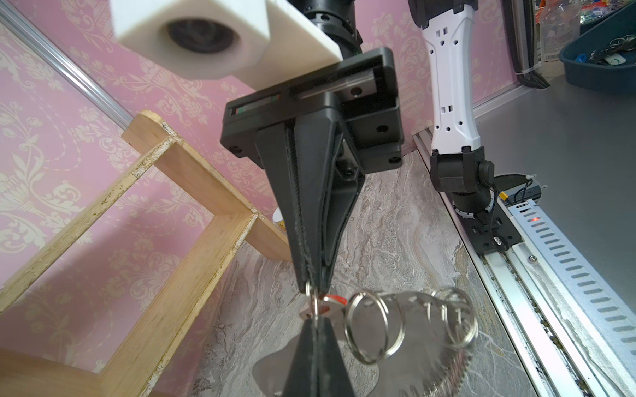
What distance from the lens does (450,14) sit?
333 mm

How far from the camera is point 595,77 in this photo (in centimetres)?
45.1

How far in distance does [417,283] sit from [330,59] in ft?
1.43

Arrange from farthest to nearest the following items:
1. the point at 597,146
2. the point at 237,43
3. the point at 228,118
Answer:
the point at 597,146
the point at 228,118
the point at 237,43

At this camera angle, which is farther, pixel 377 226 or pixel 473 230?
pixel 377 226

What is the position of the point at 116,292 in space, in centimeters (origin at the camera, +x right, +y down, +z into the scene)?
(-48.9, 21.2, 57.9)

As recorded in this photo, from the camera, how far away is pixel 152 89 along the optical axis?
68.0 cm

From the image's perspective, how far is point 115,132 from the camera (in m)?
0.70

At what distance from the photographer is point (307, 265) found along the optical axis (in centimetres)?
11.2

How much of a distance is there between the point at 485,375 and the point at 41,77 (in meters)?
1.08

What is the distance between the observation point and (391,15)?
548 mm

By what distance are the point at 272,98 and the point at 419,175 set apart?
0.56 meters

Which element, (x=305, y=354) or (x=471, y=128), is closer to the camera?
(x=305, y=354)

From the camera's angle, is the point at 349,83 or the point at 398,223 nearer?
the point at 349,83

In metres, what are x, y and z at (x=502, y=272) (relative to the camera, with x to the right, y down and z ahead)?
(0.296, 0.112, 0.383)

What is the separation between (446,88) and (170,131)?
0.46 metres

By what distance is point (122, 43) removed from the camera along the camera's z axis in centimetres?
6.1

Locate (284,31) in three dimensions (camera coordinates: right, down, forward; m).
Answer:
(-0.013, -0.059, 0.089)

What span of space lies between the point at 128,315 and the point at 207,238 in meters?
0.26

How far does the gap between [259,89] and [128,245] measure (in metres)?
0.71

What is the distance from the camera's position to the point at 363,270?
1.757 ft

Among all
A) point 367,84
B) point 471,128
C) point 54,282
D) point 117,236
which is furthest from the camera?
point 117,236

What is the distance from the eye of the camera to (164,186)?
2.554 feet
